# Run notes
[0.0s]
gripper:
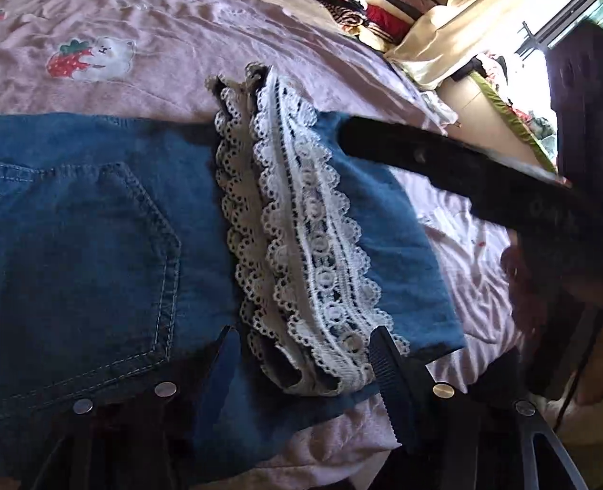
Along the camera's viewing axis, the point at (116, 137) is 12.6 centimetres out.
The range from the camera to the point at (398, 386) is 8.3 centimetres.
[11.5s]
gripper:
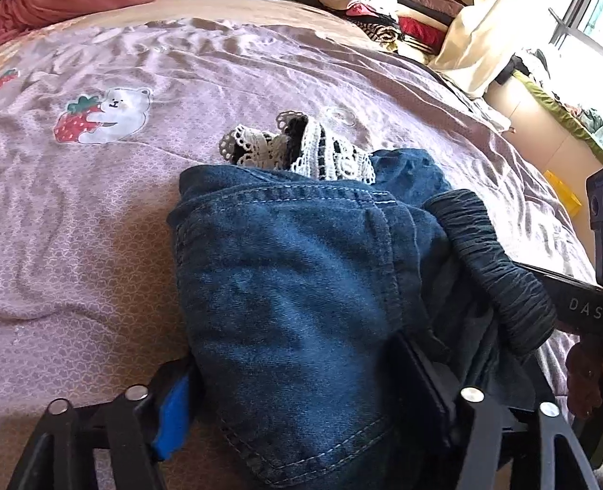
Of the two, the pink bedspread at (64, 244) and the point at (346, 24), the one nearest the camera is the pink bedspread at (64, 244).
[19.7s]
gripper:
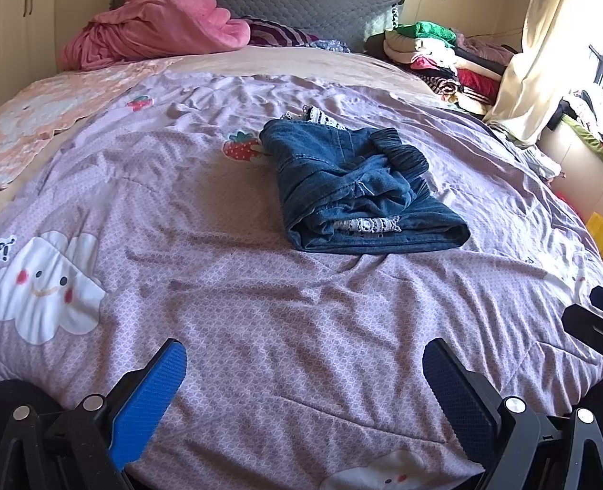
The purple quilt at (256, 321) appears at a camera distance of 19.1 centimetres.
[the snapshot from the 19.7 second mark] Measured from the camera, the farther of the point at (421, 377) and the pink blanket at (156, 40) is the pink blanket at (156, 40).
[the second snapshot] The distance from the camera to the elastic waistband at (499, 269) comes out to 11.1 centimetres.
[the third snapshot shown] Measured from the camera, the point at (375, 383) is 17.5 centimetres away.
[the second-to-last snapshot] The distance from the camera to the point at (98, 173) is 14.5 centimetres.
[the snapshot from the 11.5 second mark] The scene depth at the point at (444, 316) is 10.7 centimetres.
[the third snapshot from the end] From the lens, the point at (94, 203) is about 10.5 centimetres away.
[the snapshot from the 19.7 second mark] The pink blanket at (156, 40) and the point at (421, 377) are 144.7 centimetres apart.
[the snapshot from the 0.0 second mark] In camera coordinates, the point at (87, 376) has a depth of 7.5 centimetres.
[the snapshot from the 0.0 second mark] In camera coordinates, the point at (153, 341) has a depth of 9.8 centimetres.
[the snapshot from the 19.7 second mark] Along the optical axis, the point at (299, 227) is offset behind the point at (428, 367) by 12.2 centimetres.
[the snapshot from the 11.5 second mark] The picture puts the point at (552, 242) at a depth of 26.5 centimetres.
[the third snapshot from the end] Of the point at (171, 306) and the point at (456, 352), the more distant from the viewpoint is the point at (456, 352).
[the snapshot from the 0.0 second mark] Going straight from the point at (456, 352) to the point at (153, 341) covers 23.8 centimetres.
